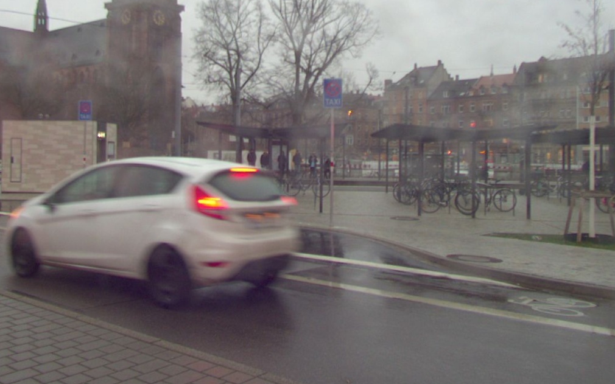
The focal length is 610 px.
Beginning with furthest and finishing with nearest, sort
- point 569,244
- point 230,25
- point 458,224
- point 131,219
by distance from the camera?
point 230,25, point 458,224, point 569,244, point 131,219

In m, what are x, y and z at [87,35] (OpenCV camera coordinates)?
(-7.04, -4.87, 18.62)

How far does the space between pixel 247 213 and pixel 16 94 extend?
76342mm

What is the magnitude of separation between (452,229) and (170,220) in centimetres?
1076

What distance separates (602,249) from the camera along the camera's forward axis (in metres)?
11.5

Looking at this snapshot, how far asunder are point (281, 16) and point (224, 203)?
60.3 metres

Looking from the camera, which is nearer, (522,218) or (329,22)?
(522,218)

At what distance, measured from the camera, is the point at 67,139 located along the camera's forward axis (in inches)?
886

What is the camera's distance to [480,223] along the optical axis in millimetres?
16512

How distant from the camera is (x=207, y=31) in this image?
69.2 m

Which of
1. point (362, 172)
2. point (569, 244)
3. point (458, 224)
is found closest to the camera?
point (569, 244)

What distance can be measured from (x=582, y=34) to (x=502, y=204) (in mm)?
7518

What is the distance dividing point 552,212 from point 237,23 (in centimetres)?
4979

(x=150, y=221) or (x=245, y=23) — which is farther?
(x=245, y=23)

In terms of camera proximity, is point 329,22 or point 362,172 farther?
point 329,22

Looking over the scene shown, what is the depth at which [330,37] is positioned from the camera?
2550 inches

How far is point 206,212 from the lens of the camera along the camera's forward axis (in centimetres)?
554

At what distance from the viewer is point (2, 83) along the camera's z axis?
63.5 metres

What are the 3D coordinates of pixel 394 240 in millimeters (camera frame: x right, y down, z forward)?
(1607, 855, 11718)

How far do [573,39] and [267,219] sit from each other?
409 inches

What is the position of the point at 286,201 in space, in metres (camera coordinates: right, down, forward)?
(-0.21, 0.09, 5.75)

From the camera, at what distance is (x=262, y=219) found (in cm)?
553

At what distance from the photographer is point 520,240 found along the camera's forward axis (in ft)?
43.4
